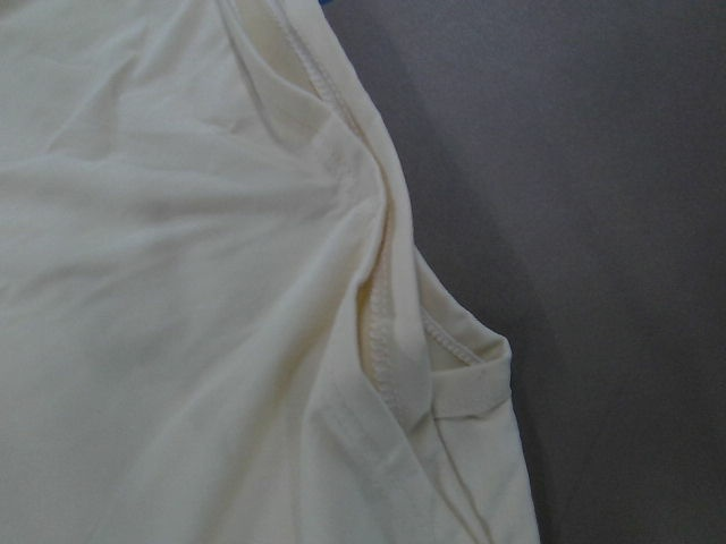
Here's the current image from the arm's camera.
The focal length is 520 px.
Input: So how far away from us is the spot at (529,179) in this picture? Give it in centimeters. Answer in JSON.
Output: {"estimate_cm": 21}
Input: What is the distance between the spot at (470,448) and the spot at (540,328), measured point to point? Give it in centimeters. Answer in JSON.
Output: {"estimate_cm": 5}
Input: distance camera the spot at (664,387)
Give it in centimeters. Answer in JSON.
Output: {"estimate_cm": 19}
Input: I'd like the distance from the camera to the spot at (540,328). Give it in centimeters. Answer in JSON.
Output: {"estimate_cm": 20}
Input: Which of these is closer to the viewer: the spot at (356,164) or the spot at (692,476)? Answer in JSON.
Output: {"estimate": "spot at (692,476)"}
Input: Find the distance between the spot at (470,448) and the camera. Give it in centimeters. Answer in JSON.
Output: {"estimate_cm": 19}
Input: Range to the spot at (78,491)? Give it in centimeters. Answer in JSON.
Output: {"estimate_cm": 22}
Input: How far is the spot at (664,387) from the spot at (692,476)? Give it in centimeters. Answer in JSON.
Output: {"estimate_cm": 3}
